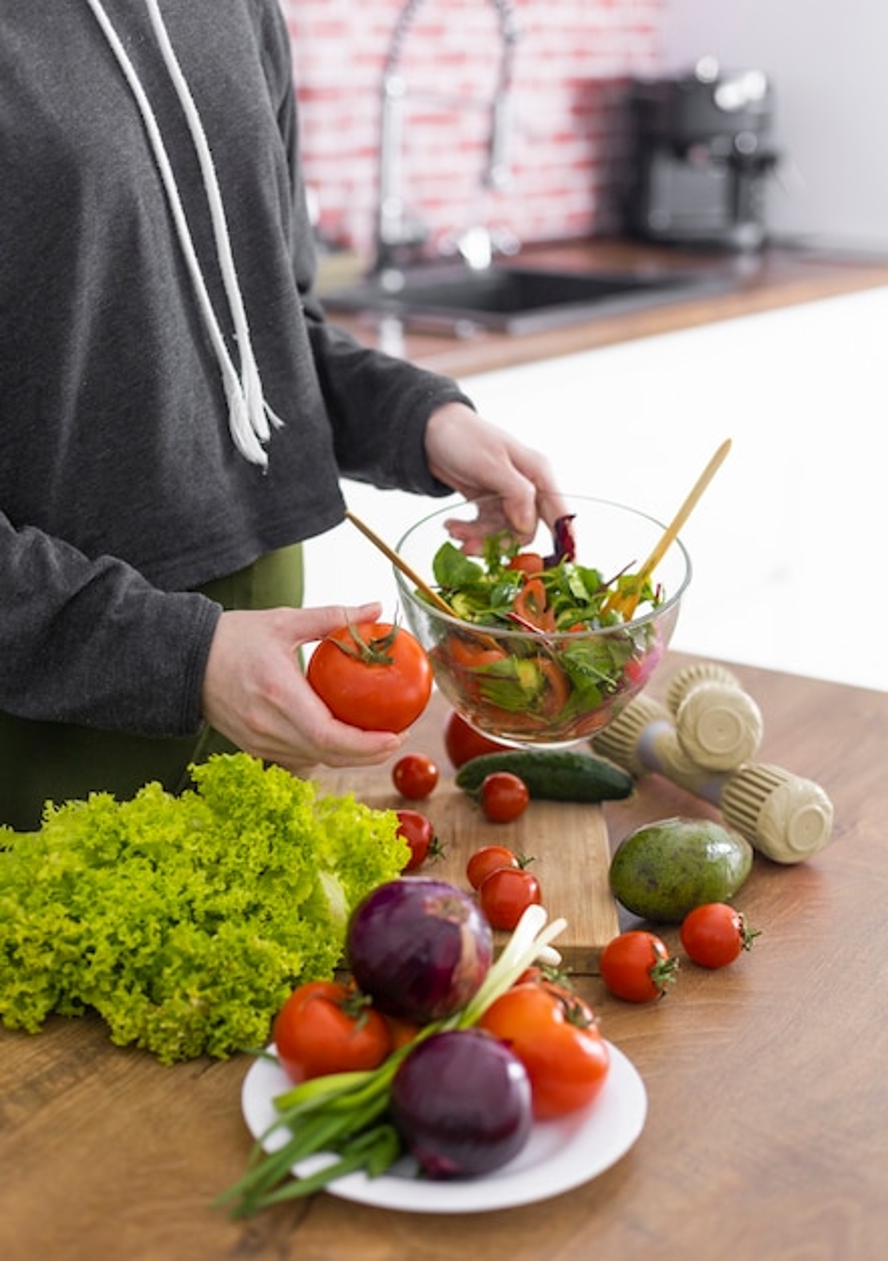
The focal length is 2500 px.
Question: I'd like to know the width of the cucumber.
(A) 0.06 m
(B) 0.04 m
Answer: (B)

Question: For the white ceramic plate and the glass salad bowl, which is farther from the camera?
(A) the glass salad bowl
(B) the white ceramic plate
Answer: (A)

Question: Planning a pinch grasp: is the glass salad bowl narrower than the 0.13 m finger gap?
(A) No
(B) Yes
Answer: (A)

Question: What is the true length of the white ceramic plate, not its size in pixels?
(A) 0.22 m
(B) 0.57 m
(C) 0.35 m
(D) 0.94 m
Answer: (A)

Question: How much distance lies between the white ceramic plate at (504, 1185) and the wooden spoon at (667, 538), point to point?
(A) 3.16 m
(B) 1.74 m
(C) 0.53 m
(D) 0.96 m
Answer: (C)

